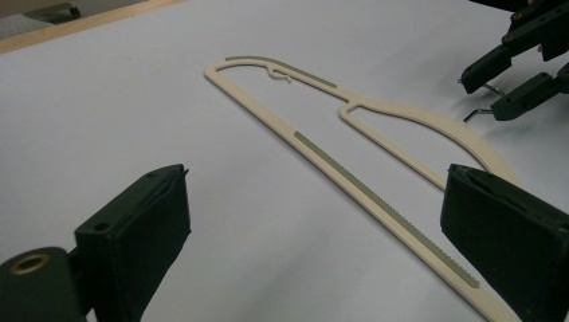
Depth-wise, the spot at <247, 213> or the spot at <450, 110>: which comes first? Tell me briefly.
Looks like the spot at <247, 213>.
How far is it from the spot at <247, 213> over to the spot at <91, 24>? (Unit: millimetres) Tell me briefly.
That's roughly 397 millimetres.
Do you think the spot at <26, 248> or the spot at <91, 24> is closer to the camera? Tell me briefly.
The spot at <26, 248>, I think.
